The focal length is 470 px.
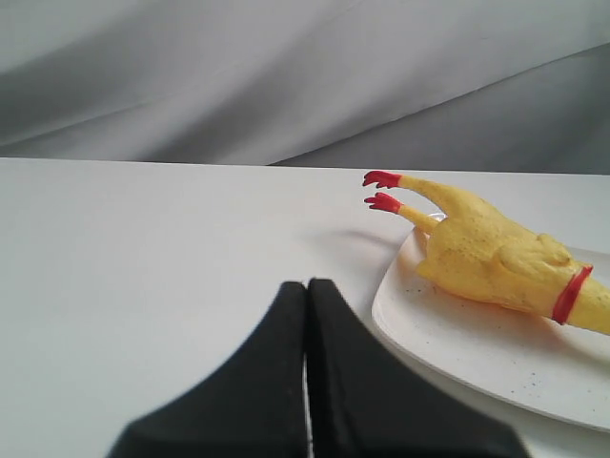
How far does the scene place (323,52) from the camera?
0.814m

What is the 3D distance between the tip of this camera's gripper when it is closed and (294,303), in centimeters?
2.3

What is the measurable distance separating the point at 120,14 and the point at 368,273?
628 millimetres

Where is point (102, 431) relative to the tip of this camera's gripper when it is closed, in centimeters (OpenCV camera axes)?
(-13.1, 11.1, 18.4)

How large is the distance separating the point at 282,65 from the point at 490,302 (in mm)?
565

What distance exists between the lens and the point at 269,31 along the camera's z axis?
2.618ft

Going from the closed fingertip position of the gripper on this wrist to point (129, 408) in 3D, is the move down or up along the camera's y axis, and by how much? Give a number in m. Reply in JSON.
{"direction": "down", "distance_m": 0.104}

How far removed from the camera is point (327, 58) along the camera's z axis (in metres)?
0.818

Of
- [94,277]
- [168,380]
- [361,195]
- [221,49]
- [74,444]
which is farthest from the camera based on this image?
[221,49]

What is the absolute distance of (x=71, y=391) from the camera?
331mm

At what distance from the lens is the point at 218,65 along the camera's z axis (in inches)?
32.66

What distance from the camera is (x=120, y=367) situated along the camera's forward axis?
350mm

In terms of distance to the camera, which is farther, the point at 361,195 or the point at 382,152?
the point at 382,152

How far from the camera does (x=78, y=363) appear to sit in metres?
0.354

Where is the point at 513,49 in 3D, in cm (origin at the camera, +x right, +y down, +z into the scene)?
(35.7, -27.0, 80.8)

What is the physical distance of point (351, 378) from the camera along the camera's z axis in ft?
0.234

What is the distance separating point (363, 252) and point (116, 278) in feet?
0.802

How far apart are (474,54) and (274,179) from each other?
435mm

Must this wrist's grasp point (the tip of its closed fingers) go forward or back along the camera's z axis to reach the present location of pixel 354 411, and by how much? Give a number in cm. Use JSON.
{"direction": "back", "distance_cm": 5.9}

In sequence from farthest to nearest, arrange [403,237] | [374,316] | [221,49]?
[221,49]
[403,237]
[374,316]

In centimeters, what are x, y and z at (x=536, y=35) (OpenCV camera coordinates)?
(39.0, -28.9, 79.6)

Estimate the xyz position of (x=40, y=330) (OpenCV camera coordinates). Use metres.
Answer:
(-0.212, 0.099, 0.382)

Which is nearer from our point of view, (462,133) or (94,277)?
(94,277)

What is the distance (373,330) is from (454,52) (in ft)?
1.954

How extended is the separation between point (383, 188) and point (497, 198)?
0.478 ft

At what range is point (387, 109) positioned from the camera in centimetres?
86.5

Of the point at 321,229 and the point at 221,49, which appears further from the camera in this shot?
the point at 221,49
